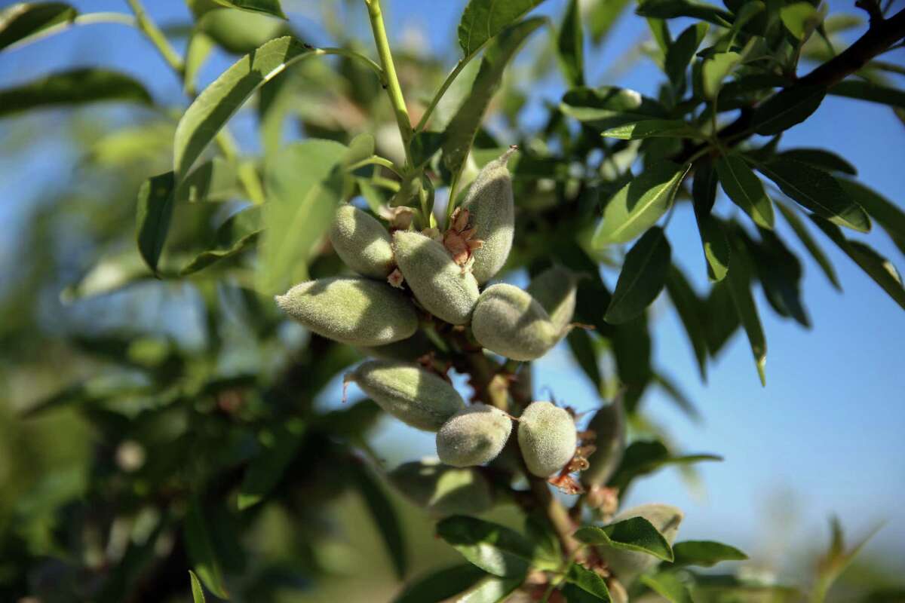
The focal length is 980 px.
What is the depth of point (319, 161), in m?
0.199
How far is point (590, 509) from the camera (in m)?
0.288
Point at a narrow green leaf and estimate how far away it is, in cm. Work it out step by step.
Position in the image: (483, 87)
Edge pixels: (446, 168), (519, 4)
Size in pixels = √((519 - 446)² + (168 - 4)²) = 180 px
Actual size ≈ 3.9 cm
Distance = focal length × actual size / size in pixels = 980 × 3.9 / 180 = 21.2 cm
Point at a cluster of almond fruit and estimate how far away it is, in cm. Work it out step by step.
Position in the image: (452, 301)
Edge pixels: (349, 206), (564, 466)
Size in pixels = √((564 - 349)² + (466 - 206)²) = 337 px
Actual size ≈ 8.1 cm
Distance = focal length × actual size / size in pixels = 980 × 8.1 / 337 = 23.6 cm
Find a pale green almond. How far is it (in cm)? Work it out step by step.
Position in the image: (352, 309)
Edge pixels: (276, 298), (417, 320)
Size in pixels = √((417 - 276)² + (320 - 298)²) = 143 px
Actual size ≈ 3.4 cm
Distance = focal length × actual size / size in pixels = 980 × 3.4 / 143 = 23.3 cm
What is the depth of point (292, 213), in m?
0.188
